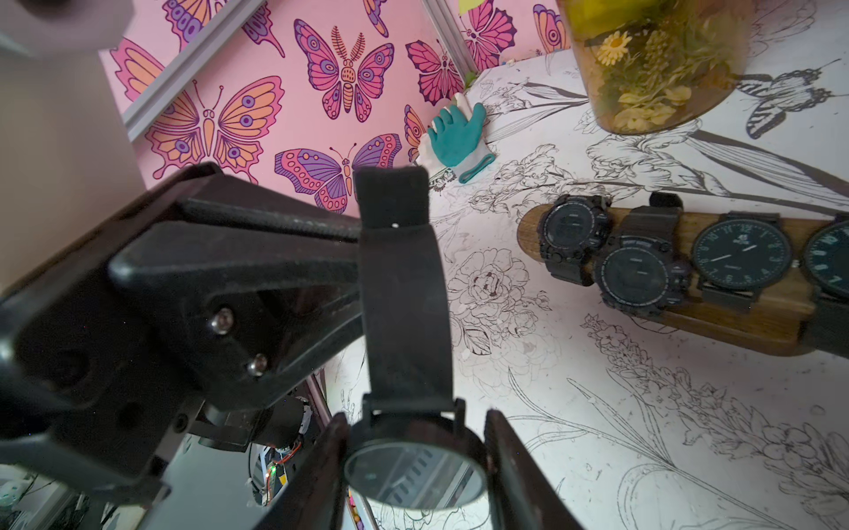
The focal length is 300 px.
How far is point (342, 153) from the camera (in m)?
0.674
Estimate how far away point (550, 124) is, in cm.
46.5
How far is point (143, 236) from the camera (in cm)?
7.5
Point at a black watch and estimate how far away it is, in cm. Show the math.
Position in the image: (641, 269)
Endpoints: (633, 209), (648, 315)
Span in pixels = √((648 - 633)² + (315 - 209)²) = 107 px
True span ≈ 6.8 cm
Depth = focal length · true span / span in pixels = 300 · 6.8 / 107 = 19.1 cm
